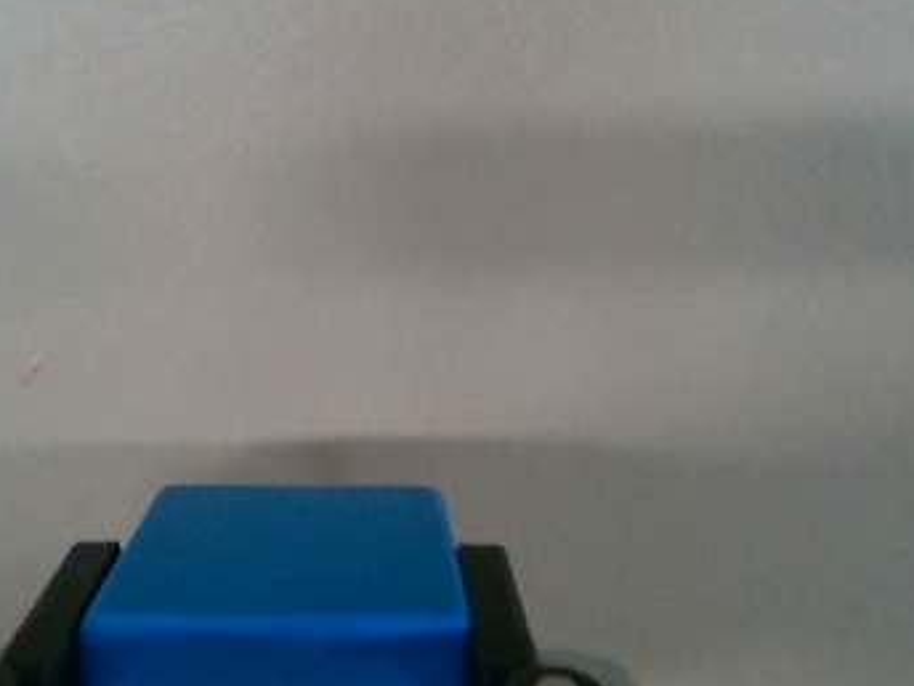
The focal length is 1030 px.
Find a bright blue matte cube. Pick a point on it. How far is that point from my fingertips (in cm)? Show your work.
Where the fingertips would meet: pixel (295, 602), depth: about 16.4 cm
Bright blue matte cube: pixel (272, 660), depth: about 12.5 cm
Forward = object depth - fingertip depth = 12.5 - 16.4 = -3.9 cm
Right of the fingertips: about 0.0 cm
Down from the fingertips: about -0.7 cm
Distance = sqrt(forward^2 + right^2 + down^2) = sqrt((-3.9)^2 + 0.0^2 + (-0.7)^2) = 4.0 cm
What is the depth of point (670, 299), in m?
0.204
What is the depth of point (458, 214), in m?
0.203
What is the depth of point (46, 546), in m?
0.215
